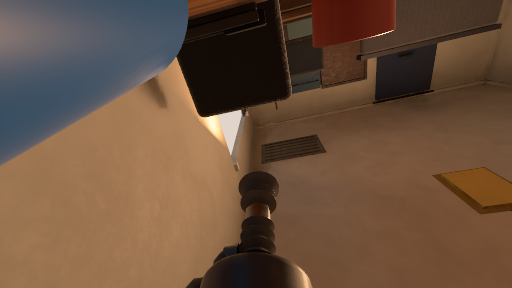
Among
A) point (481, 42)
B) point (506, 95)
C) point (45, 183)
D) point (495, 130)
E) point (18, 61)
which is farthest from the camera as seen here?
point (481, 42)

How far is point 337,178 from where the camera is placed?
270.0 centimetres

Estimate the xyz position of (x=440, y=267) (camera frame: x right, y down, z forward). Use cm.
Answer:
(144.0, 96.4, 156.3)

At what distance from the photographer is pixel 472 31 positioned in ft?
10.056

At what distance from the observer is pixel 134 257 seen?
0.677 metres

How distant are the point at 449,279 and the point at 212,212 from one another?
1818 millimetres

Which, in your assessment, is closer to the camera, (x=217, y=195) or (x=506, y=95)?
(x=217, y=195)

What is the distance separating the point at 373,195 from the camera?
7.599 feet

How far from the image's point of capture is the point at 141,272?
2.278 ft

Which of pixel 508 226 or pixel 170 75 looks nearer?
pixel 170 75

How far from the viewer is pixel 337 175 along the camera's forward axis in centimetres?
275.2

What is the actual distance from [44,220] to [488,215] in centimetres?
297.7

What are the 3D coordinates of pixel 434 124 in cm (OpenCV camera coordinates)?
(293.8, -32.1, 329.6)

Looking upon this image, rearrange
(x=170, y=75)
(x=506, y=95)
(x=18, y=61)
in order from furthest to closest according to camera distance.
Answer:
(x=506, y=95), (x=170, y=75), (x=18, y=61)

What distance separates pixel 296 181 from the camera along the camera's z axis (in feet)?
9.306

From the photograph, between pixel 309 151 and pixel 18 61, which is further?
pixel 309 151

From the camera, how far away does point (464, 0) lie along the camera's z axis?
2.907 metres

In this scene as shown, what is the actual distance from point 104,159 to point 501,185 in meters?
3.276

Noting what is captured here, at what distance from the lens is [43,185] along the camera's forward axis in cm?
46.5

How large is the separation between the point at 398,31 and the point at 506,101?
91.03 inches

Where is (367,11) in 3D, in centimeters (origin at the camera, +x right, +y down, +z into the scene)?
(10.4, -12.4, 18.7)

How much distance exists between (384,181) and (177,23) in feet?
9.607

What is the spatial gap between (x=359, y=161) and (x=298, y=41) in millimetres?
1877
